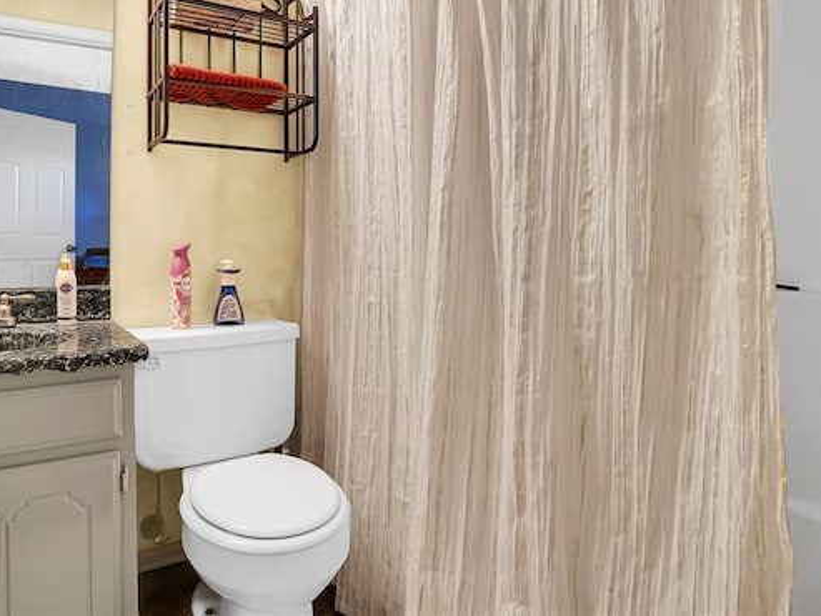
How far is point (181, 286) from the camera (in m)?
1.828
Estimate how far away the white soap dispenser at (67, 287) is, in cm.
173.7
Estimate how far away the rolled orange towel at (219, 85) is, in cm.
182.2
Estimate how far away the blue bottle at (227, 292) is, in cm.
188.5
